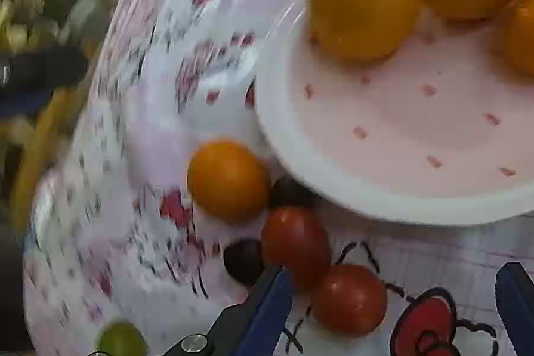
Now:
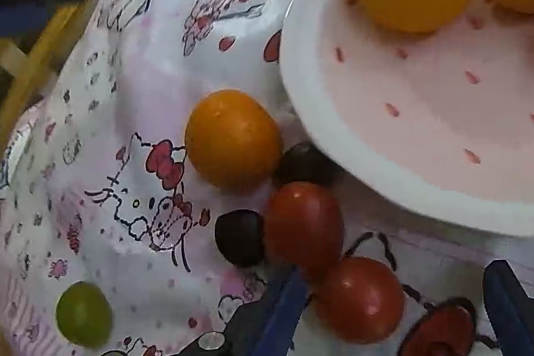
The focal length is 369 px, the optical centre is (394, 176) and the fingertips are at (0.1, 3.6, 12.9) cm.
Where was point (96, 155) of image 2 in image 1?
[115, 210]
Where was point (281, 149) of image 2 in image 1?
[269, 185]
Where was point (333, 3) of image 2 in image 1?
[298, 46]
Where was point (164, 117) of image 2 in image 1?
[169, 169]
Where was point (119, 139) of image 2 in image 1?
[133, 193]
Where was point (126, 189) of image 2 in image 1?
[146, 235]
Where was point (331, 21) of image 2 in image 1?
[298, 62]
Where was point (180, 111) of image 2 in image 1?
[181, 162]
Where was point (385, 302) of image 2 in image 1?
[367, 298]
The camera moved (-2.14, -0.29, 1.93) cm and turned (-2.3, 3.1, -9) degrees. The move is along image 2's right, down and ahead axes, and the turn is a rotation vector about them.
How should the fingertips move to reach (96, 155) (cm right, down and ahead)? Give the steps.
Match in image 1: (115, 210)
Lens distortion: too large to triangulate
Estimated depth ≈ 15.9 cm
Right of the camera ≈ -17.0 cm
Down from the camera ≈ -1.1 cm
Offset = (right, down, depth) − fingertips = (-17.0, -1.1, 15.9) − (0.1, 3.6, 12.9) = (-17.1, -4.7, 3.0) cm
Between the fingers? no
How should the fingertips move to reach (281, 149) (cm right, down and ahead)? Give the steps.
Match in image 1: (269, 185)
Lens distortion: small
Without the rotation = (269, 185) rotated by (2.3, -3.1, 9) degrees = (248, 149)
Shift in x = 248 − 281 = -33 px
Pixels from centre = 248 − 394 = -146 px
Depth = (focal length × move right − pixels from centre × move ahead) ÷ shift = (369 × (-2.14) − (-146) × 1.93) ÷ (-33) = (-789.66 − (-281.78)) ÷ (-33) = -507.88 ÷ (-33) = 15.4 cm
Right of the camera ≈ -4.9 cm
Down from the camera ≈ -1.1 cm
Offset = (right, down, depth) − fingertips = (-4.9, -1.1, 15.4) − (0.1, 3.6, 12.9) = (-5.0, -4.7, 2.5) cm
Between the fingers? no
